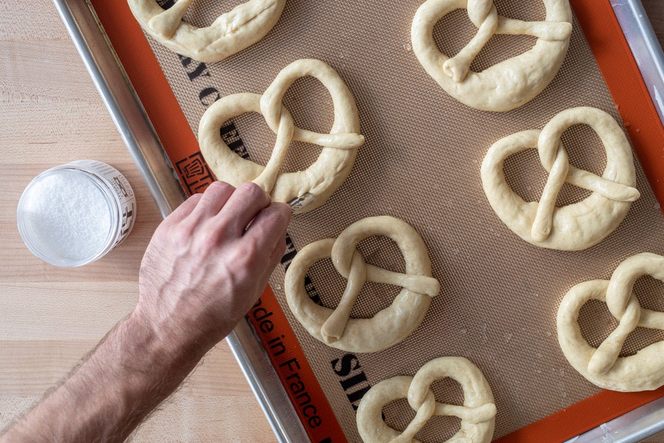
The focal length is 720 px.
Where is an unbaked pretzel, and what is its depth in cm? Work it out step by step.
Position in the image: (286, 133)
Endpoints: (201, 145), (363, 136)
Apparent span = √((363 − 201)² + (145 − 136)²) = 162 px
Actual span ≈ 10.1 cm
Depth = focal length × actual span ÷ apparent span = 720 × 10.1 ÷ 162 = 44.9 cm
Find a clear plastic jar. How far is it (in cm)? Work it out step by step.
Position in the image: (76, 213)
Endpoints: (20, 235), (132, 190)
Apparent span = √((132 − 20)² + (235 − 190)²) = 121 px
Actual span ≈ 7.7 cm
Depth = focal length × actual span ÷ apparent span = 720 × 7.7 ÷ 121 = 45.8 cm
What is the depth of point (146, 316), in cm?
39.4
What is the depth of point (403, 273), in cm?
46.7
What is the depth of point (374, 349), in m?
0.46
